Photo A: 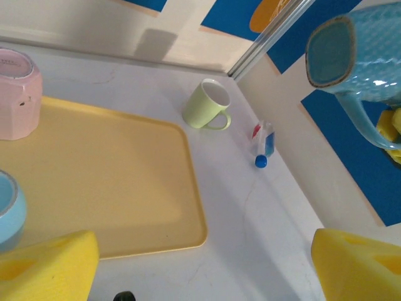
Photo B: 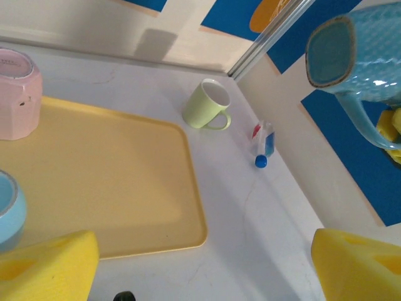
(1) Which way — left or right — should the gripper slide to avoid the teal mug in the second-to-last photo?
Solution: left
